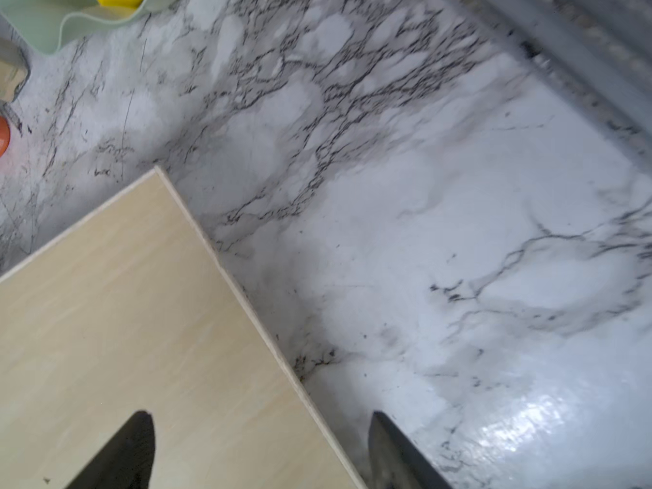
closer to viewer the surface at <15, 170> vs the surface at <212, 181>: surface at <212, 181>
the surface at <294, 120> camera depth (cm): 20.4
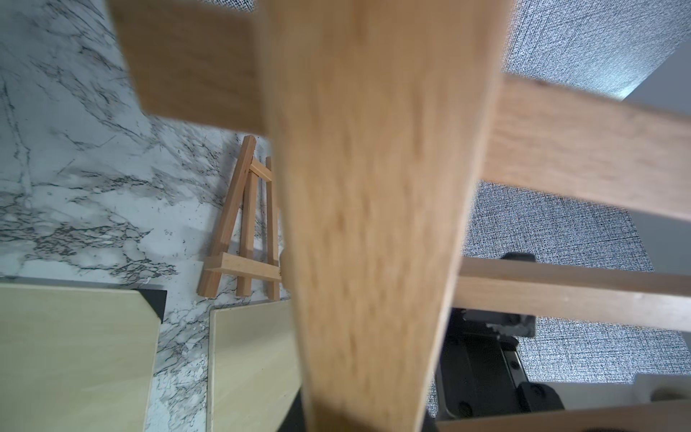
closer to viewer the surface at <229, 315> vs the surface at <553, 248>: surface at <229, 315>
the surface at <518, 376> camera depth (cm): 15.6
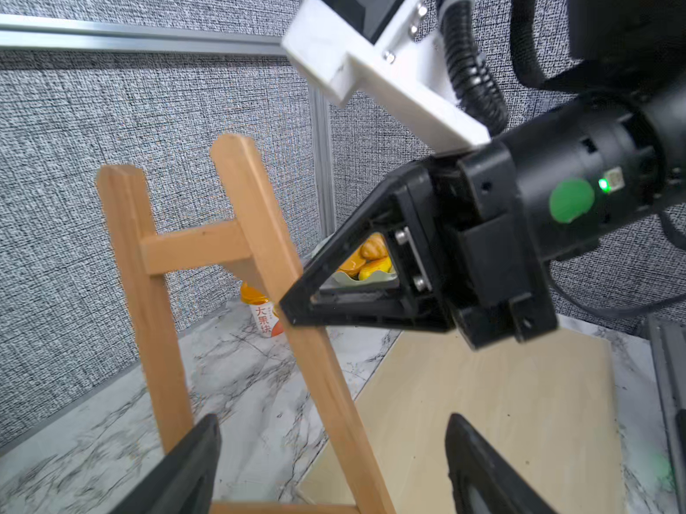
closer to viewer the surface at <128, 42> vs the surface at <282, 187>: surface at <128, 42>
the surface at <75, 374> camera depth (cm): 46.5
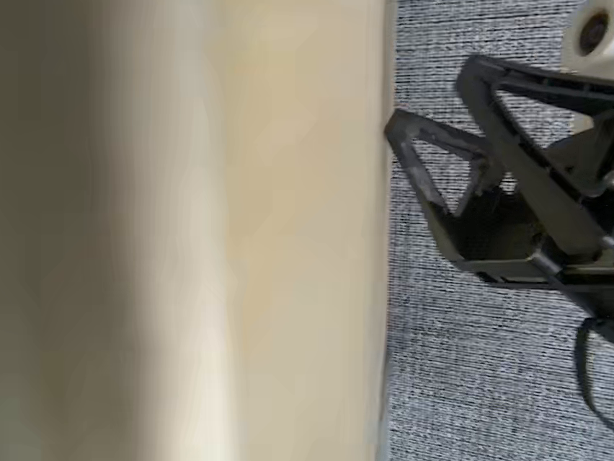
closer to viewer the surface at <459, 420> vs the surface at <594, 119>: surface at <594, 119>
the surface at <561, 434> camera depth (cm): 56.7
